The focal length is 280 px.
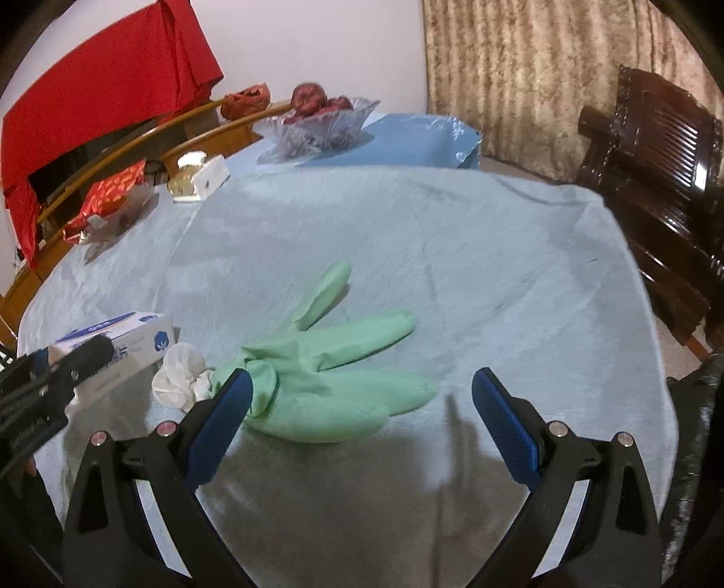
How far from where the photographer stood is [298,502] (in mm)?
108

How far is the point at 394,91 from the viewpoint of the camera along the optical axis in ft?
5.504

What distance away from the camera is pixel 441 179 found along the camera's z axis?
0.286m

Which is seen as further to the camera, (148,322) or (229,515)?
(148,322)

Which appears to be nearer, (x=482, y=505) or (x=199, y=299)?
(x=482, y=505)

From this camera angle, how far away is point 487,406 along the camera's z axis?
0.092 metres

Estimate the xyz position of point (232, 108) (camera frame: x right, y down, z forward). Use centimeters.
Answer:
(-59.6, -85.8, 95.0)

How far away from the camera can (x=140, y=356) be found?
14.9 cm

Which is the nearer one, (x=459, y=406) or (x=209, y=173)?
(x=459, y=406)

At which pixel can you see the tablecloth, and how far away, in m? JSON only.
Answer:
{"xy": [452, 253], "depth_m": 0.219}

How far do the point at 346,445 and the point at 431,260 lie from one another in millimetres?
153

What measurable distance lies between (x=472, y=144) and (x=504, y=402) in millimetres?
824

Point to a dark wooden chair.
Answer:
(655, 181)

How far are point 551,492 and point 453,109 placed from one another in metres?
2.382

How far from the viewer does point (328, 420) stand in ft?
0.404

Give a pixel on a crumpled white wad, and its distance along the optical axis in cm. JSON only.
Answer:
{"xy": [178, 377], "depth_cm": 12.6}

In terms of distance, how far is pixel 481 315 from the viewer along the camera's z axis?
0.174 m

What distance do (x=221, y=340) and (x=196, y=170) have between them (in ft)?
1.248

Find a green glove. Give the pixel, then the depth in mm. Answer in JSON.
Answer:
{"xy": [344, 375], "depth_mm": 139}

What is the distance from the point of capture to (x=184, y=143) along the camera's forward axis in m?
0.846

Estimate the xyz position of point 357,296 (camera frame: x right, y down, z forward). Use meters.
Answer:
(-0.004, 0.000, 0.201)
